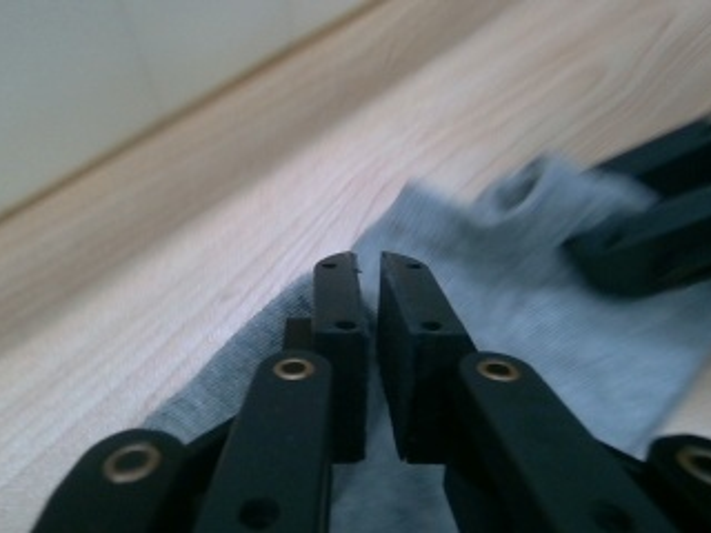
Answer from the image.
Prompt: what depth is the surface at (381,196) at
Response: 153 millimeters

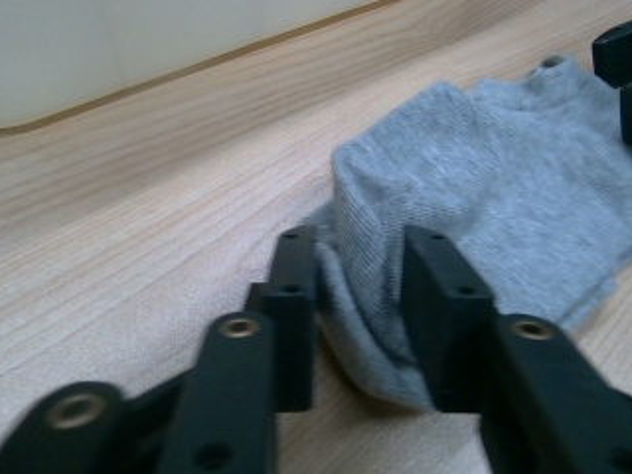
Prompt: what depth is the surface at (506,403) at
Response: 62 millimeters

